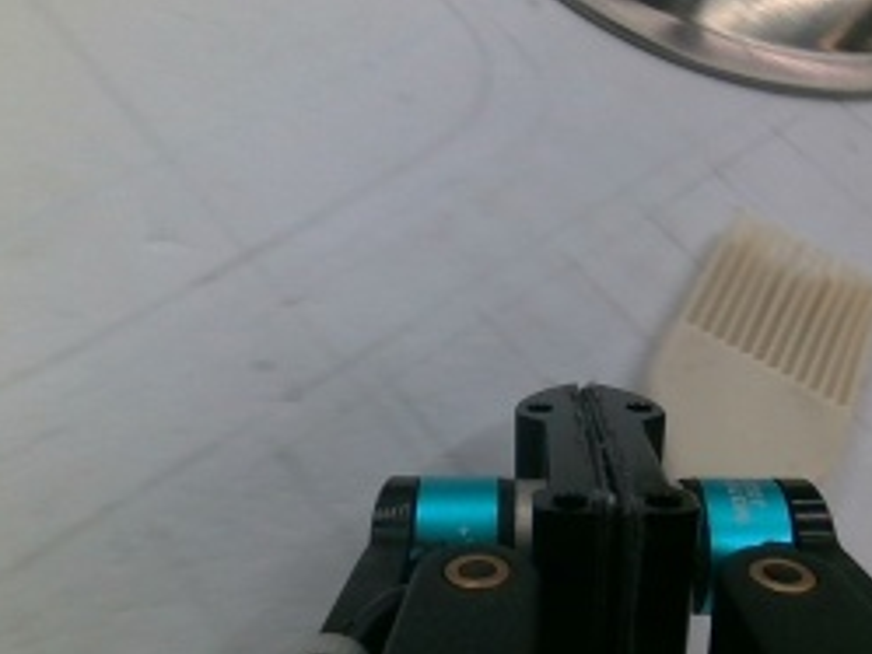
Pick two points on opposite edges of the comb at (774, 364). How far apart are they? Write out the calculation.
Physical size: about 3.6 cm
Edge pixels: (662, 332), (861, 390)
Apparent size = sqrt((861 - 662)^2 + (390 - 332)^2) = 207 px
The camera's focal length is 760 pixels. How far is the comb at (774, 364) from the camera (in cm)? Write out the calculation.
Distance = focal length * physical size / apparent size = 760 * 3.6 / 207 = 13.2 cm
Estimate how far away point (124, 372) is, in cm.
11.5
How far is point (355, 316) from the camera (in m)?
0.124
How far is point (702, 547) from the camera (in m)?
0.074
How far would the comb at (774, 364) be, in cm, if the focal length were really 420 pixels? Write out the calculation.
Distance = focal length * physical size / apparent size = 420 * 3.6 / 207 = 7.3 cm
